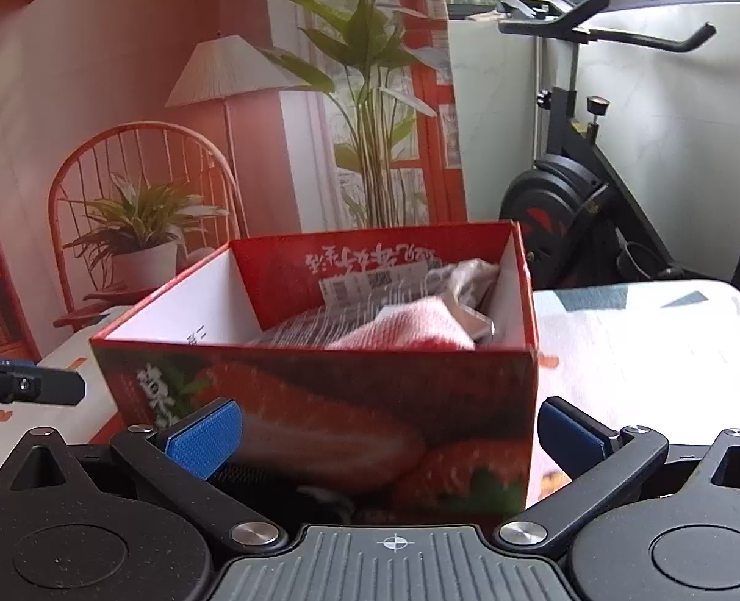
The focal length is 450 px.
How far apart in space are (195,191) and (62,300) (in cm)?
38.3

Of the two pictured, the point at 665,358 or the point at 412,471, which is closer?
the point at 412,471

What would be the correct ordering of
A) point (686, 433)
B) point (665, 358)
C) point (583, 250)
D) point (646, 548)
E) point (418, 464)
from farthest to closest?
point (583, 250)
point (665, 358)
point (686, 433)
point (418, 464)
point (646, 548)

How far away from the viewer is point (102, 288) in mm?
844

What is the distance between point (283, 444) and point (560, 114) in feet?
3.377

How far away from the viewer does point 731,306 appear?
43.2cm

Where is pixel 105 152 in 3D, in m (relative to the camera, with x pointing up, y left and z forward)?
(0.288, 0.522, 0.753)

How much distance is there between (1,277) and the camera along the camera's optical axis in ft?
2.428

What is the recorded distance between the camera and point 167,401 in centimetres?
29.5

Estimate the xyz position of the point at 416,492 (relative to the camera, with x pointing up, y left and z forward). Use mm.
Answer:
(-121, -29, 268)

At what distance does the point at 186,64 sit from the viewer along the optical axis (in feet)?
2.450

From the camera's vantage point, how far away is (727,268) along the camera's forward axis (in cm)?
87.0

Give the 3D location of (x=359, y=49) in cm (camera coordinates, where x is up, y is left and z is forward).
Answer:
(51.9, 2.7, 84.1)

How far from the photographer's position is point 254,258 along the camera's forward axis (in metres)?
0.492

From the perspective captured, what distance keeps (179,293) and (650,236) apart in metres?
0.891

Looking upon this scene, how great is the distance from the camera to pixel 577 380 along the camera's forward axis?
15.01 inches

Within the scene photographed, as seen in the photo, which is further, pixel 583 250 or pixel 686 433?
pixel 583 250

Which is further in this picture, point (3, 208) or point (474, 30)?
point (474, 30)

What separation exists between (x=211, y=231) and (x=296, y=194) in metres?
0.191

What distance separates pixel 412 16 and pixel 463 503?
0.944m

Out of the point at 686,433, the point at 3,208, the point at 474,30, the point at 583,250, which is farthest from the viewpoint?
the point at 474,30

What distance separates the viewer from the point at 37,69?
0.634 metres

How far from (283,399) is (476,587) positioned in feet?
0.730
